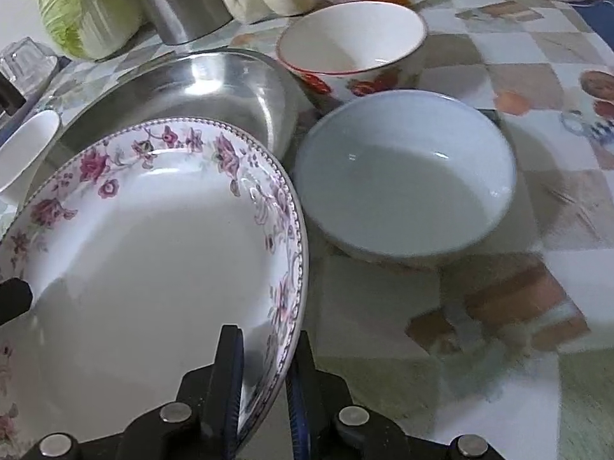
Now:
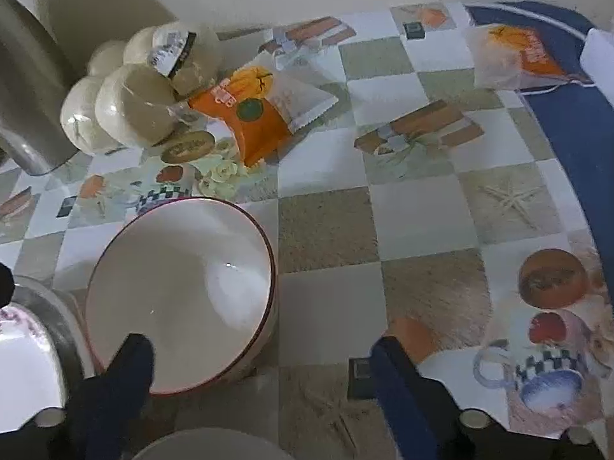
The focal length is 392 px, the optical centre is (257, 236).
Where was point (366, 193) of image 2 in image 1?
[468, 36]
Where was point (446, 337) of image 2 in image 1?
[536, 102]
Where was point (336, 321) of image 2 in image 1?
[459, 91]
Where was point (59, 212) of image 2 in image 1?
hidden
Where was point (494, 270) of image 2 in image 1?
[561, 74]
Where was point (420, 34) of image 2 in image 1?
out of view
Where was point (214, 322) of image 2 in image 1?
hidden
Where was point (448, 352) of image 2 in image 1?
[539, 110]
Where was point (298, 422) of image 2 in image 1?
hidden
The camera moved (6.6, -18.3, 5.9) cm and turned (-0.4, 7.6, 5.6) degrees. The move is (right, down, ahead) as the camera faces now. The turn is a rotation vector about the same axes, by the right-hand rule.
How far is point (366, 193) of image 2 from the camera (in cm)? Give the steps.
Same point in image 1: (468, 36)
Lens distortion: too large to triangulate
Depth by eye ≈ 26.7 cm
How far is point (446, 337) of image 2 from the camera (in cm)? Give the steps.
Same point in image 1: (536, 102)
Lens distortion: too large to triangulate
Depth by eye ≈ 20.2 cm
